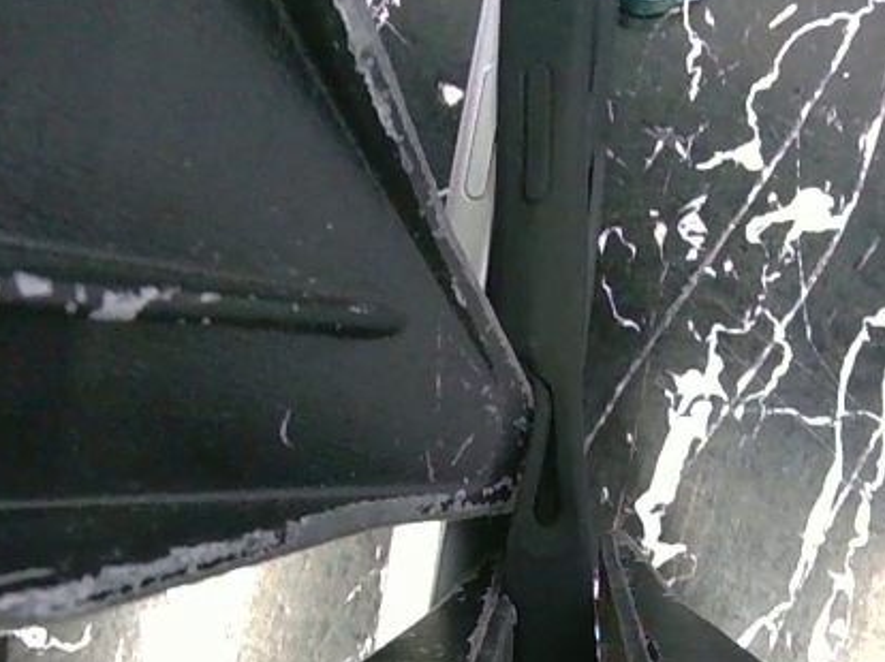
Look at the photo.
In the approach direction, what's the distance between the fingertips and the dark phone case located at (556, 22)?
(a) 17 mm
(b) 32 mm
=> (b) 32 mm
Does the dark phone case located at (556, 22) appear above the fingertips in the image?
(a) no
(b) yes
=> (b) yes
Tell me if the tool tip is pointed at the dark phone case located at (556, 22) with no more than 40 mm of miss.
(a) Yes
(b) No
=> (b) No
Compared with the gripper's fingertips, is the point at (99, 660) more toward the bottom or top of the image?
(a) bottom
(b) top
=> (a) bottom
